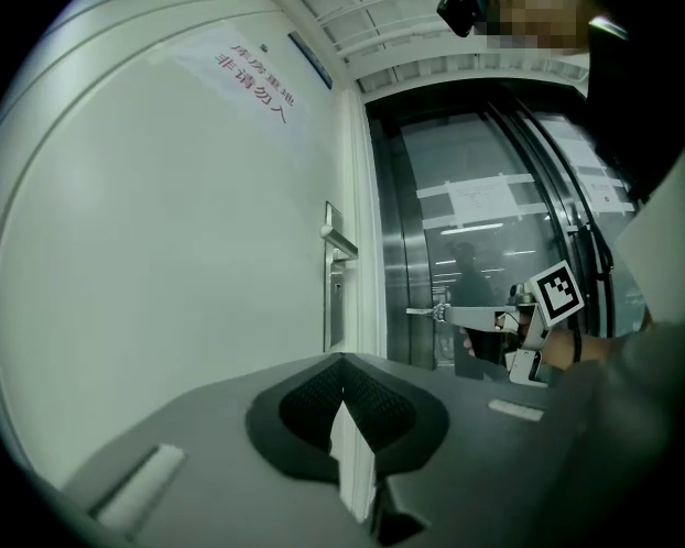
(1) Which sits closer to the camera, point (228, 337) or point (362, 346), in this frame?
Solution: point (228, 337)
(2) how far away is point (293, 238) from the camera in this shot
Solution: 264 mm
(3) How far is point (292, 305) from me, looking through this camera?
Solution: 249 mm
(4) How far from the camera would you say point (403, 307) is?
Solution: 648 mm
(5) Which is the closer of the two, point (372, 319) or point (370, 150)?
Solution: point (372, 319)
